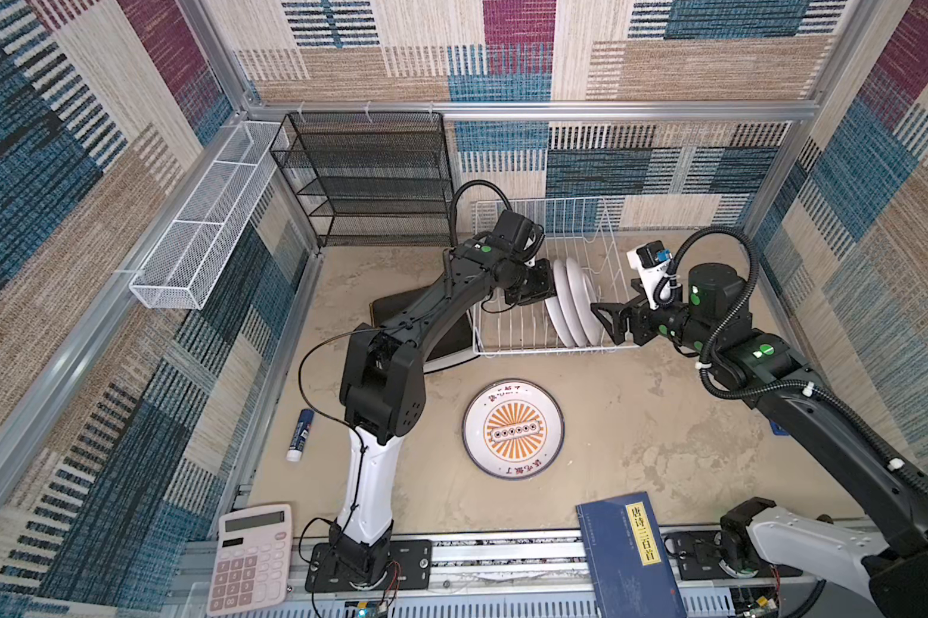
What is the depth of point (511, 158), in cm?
108.9
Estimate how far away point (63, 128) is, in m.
0.571
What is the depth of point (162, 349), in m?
0.732
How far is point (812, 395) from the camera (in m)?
0.490
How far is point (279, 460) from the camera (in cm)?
86.2
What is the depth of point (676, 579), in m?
0.725
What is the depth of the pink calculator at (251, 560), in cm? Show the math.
Actual size ≈ 13.1 cm
Edges: (211, 558), (291, 562)
Size in the image = √((291 − 211)² + (562 − 558)²) = 80 px
Focal length ≈ 450 px
Distance = focal length × actual size / size in the image = 450 × 13.1 / 80 = 73.7 cm
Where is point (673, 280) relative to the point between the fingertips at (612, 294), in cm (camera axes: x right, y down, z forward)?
6.0, -2.4, -12.1
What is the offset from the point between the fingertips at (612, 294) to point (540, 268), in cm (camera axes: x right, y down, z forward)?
-11.6, -4.6, 7.5
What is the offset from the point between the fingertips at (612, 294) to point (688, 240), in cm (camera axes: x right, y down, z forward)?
7.0, -7.7, -14.5
